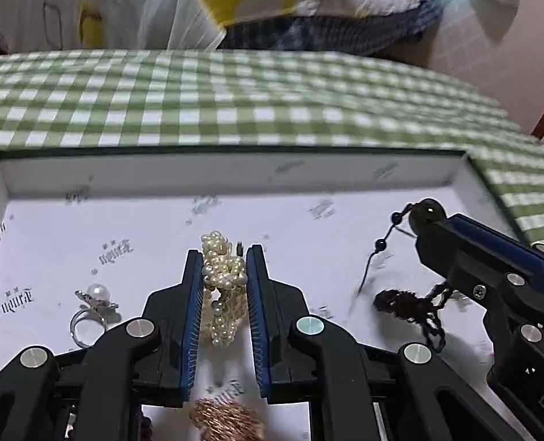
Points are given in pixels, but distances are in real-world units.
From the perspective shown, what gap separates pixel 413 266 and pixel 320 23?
0.564 metres

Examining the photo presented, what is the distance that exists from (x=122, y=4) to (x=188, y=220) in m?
0.406

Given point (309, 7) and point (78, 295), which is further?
point (309, 7)

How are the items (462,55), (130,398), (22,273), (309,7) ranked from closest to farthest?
(130,398)
(22,273)
(309,7)
(462,55)

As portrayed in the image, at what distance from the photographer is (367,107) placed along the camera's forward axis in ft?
1.015

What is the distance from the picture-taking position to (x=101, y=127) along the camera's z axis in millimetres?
230

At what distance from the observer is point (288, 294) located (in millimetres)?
98

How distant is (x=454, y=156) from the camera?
9.58 inches

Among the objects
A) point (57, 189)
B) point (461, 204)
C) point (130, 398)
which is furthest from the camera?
point (461, 204)

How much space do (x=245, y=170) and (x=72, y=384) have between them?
157mm

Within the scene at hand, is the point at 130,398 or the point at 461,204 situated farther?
the point at 461,204

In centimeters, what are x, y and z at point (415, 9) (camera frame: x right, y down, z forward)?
(56.1, -74.3, 104.5)

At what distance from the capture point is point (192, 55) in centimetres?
34.2

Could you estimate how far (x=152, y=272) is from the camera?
0.168 m

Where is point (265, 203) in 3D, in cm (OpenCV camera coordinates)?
(-0.4, -1.0, 21.2)

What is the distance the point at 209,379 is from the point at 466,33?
1.730m

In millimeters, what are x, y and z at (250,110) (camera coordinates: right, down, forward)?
(-16, -85, 263)

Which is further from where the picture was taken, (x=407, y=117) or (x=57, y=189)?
(x=407, y=117)

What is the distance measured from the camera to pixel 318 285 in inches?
7.29

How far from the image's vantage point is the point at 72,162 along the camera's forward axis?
0.168 meters

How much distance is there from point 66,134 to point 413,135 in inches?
11.39

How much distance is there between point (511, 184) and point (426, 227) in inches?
9.93

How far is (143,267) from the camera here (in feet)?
0.551
